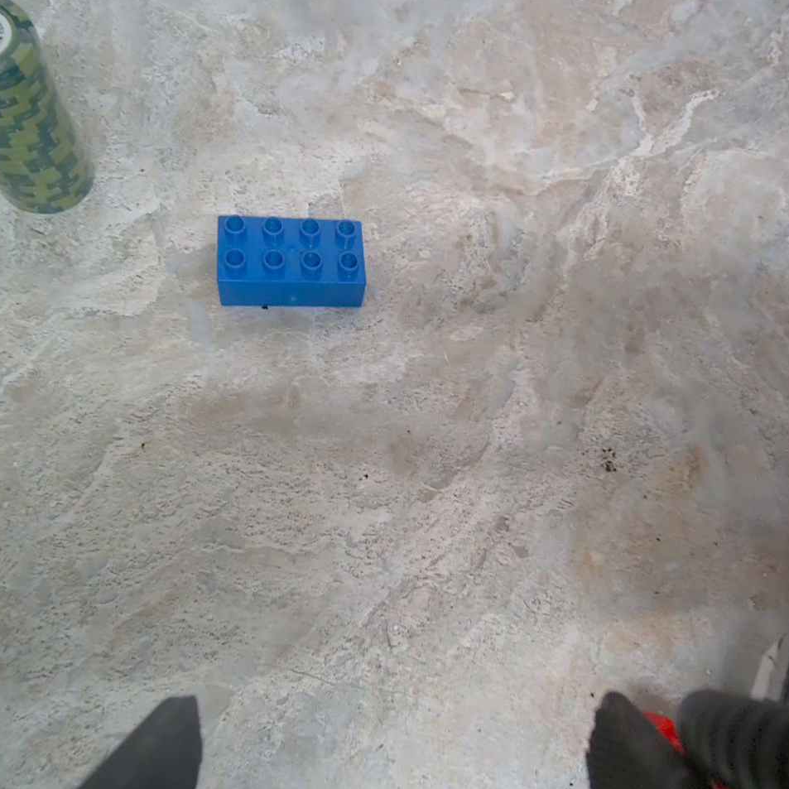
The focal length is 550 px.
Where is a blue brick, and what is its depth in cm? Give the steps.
Location: (287, 262)
Endpoints: (217, 260), (364, 262)
Apparent size = sqrt((364 - 217)**2 + (262 - 260)**2) = 147 px
True size ~ 6.0 cm
Distance from the camera = focal length * true size / apparent size = 550 * 6.0 / 147 = 22.4 cm
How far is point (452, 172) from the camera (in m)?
0.292
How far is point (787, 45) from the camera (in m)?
0.382
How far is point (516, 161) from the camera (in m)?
0.302
